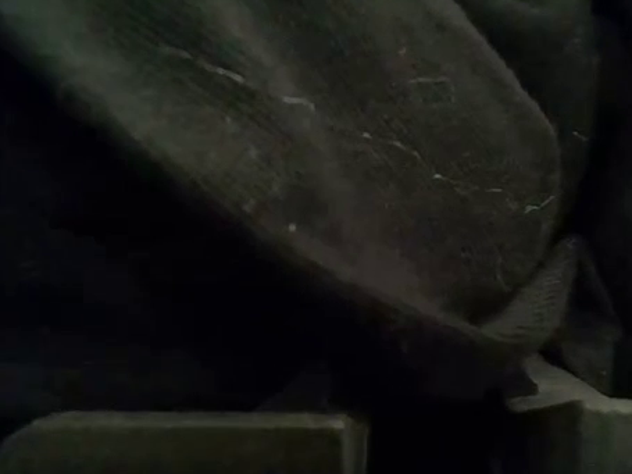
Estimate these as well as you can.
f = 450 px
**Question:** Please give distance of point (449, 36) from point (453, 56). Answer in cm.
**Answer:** 0.4 cm

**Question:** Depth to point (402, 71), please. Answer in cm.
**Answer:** 8.6 cm

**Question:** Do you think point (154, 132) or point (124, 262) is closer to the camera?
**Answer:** point (154, 132)

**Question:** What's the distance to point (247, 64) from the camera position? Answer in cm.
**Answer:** 7.4 cm

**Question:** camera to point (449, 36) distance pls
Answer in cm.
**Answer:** 9.1 cm

